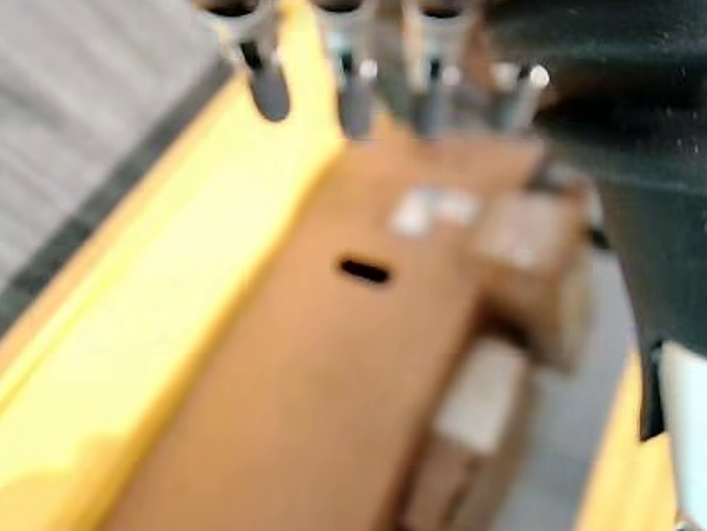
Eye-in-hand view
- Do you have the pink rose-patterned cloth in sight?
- No.
